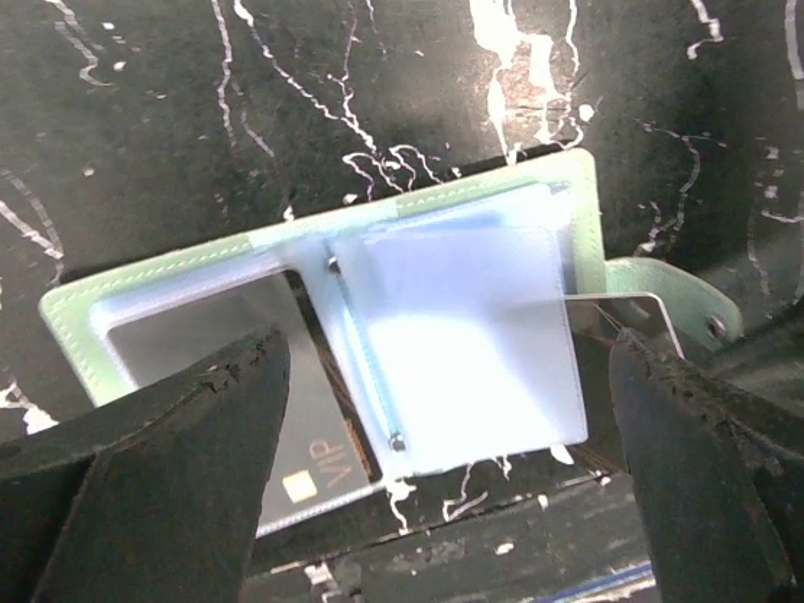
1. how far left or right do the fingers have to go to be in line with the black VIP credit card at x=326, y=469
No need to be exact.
Looks like 0.04 m left.
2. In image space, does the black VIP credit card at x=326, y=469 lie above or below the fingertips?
The black VIP credit card at x=326, y=469 appears below the fingertips in the photo.
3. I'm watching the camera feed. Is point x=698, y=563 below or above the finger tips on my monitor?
Point x=698, y=563 appears below the finger tips in the shot.
